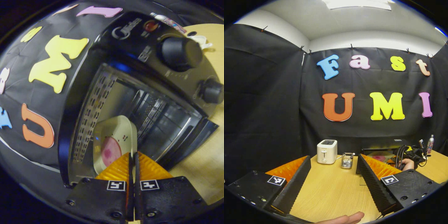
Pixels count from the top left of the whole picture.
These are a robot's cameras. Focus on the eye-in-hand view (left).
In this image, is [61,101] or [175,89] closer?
[175,89]

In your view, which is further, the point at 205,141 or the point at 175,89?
the point at 205,141

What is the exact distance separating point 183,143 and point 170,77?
0.124 metres

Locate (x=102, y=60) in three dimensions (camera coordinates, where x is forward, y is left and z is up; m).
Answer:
(0.066, 0.009, 0.043)

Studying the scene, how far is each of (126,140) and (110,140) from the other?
5.2 cm

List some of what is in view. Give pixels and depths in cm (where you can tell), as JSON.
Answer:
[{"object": "plate", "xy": [116, 137], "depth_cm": 19.3}, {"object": "open oven", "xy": [134, 102]}]

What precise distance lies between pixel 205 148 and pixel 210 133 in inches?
1.66

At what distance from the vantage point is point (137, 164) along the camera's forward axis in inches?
3.74

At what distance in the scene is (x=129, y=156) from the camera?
11.8cm

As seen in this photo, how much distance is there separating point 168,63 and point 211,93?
7.1cm

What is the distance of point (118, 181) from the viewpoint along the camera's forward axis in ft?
0.205

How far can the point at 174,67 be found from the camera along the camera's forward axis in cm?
6.0

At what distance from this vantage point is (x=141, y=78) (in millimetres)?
76

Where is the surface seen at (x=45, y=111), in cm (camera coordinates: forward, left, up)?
(50.0, 39.7, 0.4)

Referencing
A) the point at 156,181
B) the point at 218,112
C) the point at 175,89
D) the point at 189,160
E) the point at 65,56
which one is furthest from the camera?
the point at 65,56

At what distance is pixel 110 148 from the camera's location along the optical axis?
19.7 cm

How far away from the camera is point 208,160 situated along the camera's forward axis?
0.281 feet

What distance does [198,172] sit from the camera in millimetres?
89
